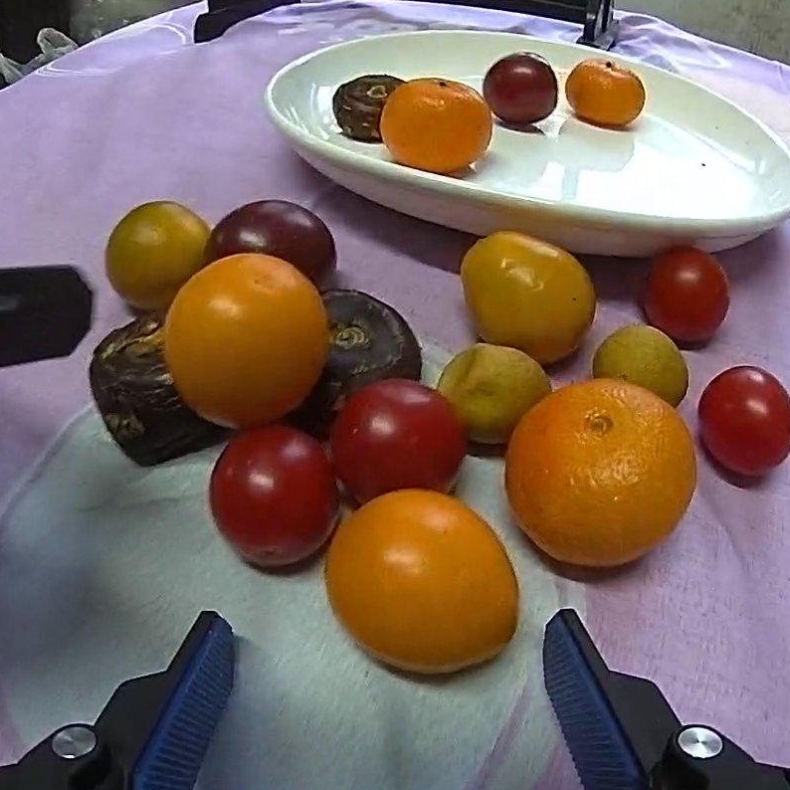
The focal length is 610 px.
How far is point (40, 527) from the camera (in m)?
0.147
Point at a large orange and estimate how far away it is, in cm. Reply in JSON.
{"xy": [247, 324], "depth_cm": 12.0}
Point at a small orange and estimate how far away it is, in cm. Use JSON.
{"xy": [600, 464], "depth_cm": 12.0}
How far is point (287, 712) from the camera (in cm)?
12.1
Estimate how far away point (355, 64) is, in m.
0.296
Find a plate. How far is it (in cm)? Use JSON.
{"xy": [694, 171], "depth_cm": 25.9}
